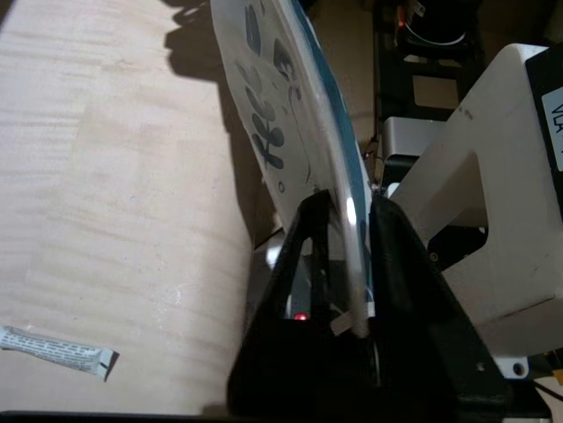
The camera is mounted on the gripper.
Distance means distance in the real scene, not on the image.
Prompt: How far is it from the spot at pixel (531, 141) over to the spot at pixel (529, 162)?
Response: 10 mm.

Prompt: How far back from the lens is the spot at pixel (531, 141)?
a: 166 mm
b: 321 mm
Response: a

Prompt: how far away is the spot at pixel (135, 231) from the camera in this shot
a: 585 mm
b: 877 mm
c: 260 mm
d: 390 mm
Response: c

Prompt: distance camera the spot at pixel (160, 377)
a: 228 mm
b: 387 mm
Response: a

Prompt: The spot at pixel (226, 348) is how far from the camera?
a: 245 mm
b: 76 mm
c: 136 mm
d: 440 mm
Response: a

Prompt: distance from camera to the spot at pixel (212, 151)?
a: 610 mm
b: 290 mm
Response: b

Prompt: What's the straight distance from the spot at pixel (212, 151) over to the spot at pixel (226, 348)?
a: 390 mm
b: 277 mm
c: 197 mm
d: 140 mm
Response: d

